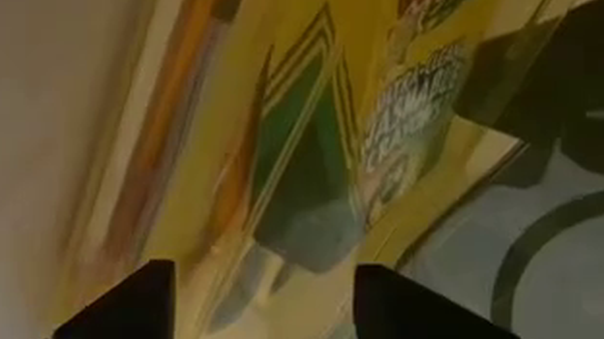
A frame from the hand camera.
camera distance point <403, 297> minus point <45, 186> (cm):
-6.5
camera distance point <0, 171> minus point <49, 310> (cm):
-4.8
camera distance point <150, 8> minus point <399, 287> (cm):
4.7
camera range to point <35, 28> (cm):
12.5
